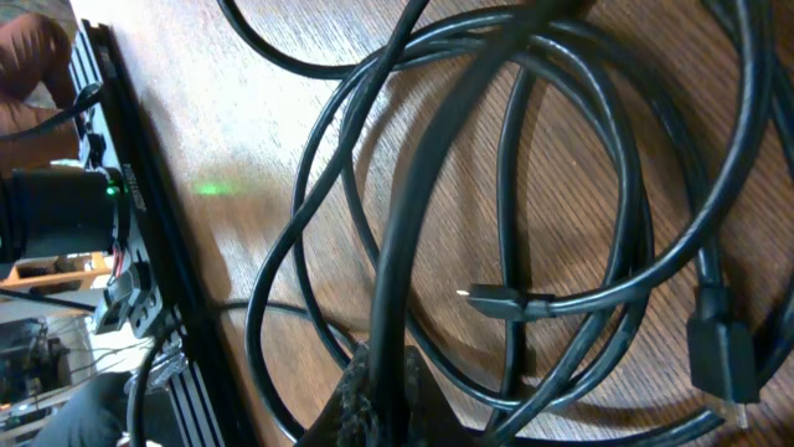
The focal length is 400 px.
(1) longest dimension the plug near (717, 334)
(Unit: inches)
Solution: 1.4
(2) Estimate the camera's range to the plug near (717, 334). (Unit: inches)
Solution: 3.9
